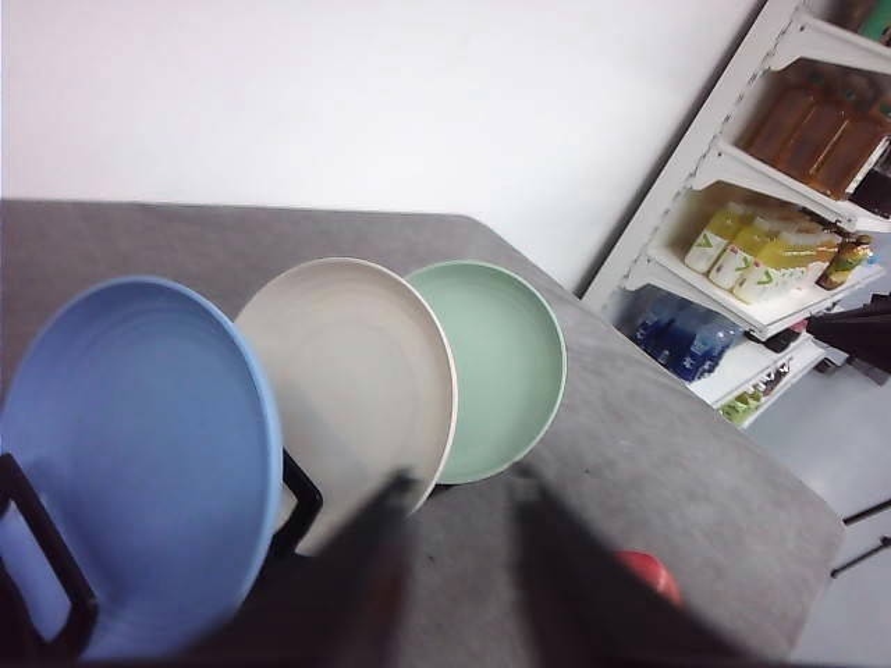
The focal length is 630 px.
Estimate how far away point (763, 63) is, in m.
1.434
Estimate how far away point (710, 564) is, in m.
0.660
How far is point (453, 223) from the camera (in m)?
1.138
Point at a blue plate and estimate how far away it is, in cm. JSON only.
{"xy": [141, 425], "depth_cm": 36.0}
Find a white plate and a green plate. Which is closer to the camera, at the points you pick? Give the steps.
White plate: at (351, 347), depth ≈ 46.2 cm
Green plate: at (503, 330), depth ≈ 57.9 cm
Comparison: 46.2 < 57.9
Closer: white plate
